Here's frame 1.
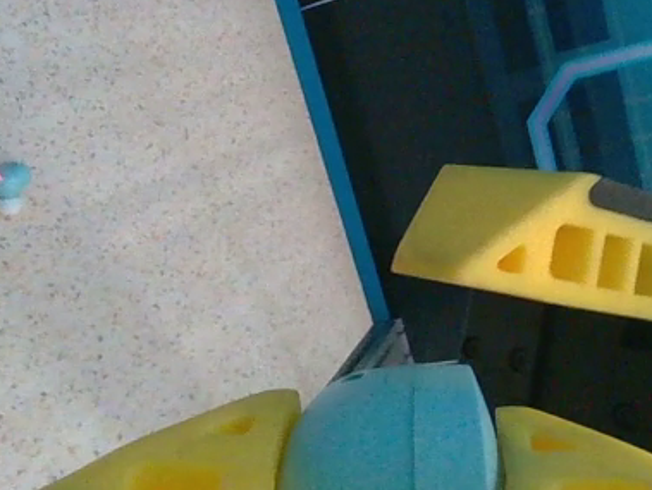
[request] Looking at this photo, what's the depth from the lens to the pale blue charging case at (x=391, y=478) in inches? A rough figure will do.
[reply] 3 inches
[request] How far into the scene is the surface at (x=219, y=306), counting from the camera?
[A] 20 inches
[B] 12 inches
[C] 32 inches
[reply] A
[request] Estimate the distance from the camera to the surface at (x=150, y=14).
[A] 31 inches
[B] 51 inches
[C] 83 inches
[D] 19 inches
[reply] D
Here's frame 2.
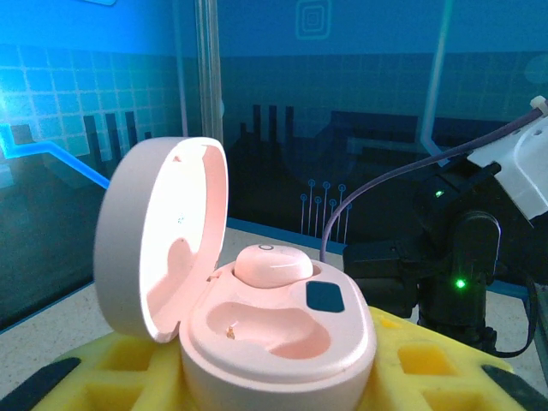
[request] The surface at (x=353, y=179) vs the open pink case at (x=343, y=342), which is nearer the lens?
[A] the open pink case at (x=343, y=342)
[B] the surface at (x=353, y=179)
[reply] A
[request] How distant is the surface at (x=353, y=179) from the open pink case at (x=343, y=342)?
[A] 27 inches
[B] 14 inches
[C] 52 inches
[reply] A
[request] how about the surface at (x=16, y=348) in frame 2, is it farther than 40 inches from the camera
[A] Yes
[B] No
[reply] B
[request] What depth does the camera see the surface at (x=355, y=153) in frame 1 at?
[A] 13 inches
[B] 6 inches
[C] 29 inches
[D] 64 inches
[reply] C
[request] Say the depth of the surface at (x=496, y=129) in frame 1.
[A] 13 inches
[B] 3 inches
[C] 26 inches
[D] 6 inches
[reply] C
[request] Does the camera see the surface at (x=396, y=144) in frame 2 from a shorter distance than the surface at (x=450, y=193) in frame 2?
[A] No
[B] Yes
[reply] A
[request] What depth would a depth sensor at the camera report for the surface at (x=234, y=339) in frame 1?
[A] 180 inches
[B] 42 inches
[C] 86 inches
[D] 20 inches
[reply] D
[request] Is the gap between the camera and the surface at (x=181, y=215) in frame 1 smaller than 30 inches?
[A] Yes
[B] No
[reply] A
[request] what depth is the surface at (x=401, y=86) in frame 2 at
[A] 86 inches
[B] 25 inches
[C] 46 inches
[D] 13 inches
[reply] B
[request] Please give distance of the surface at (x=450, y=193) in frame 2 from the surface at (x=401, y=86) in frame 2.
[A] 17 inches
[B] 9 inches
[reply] A
